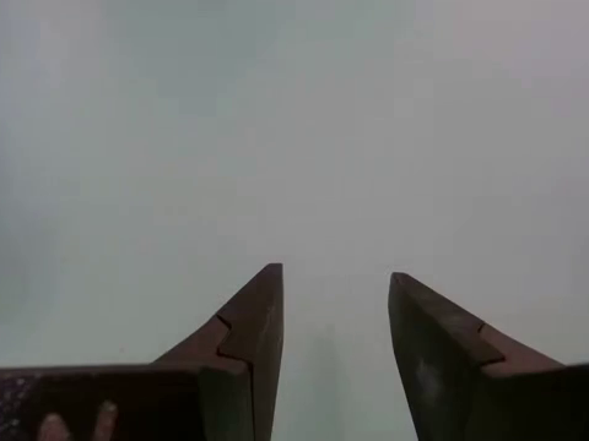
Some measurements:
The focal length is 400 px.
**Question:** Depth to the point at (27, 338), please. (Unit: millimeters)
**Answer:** ~146 mm.

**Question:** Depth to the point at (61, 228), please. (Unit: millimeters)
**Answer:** ~166 mm.

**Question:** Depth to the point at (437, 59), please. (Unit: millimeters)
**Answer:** ~209 mm.

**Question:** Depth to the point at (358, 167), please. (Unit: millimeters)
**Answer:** ~179 mm.

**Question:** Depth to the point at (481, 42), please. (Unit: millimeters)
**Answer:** ~215 mm.

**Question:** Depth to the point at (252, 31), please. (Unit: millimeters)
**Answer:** ~217 mm.

